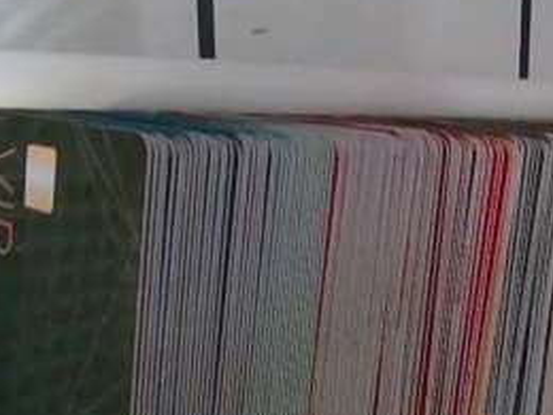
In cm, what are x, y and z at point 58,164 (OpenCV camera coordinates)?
(-3.5, -0.7, 14.0)

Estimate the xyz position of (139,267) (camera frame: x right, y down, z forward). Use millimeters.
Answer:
(-20, 9, 128)

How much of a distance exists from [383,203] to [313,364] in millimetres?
31

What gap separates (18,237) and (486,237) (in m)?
0.087

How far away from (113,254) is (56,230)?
0.015 metres

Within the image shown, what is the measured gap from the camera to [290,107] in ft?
0.522

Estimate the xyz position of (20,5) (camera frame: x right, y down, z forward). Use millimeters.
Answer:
(-49, -39, 169)

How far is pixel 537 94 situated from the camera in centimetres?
24.3

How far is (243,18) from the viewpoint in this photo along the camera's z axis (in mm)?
192

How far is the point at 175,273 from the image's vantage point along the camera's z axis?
5.15 inches

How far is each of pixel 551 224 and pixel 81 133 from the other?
97 mm

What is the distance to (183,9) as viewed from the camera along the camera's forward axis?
0.185 meters

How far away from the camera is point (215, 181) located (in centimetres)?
13.2

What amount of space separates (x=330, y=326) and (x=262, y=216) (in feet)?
0.082

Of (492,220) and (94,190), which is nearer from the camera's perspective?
(94,190)

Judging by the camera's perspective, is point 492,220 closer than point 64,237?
No

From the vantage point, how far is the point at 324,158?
0.142 m

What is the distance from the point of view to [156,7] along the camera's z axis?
7.17 inches

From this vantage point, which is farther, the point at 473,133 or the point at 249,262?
the point at 473,133

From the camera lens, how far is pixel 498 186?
0.534ft

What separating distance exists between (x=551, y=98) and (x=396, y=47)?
0.199 ft
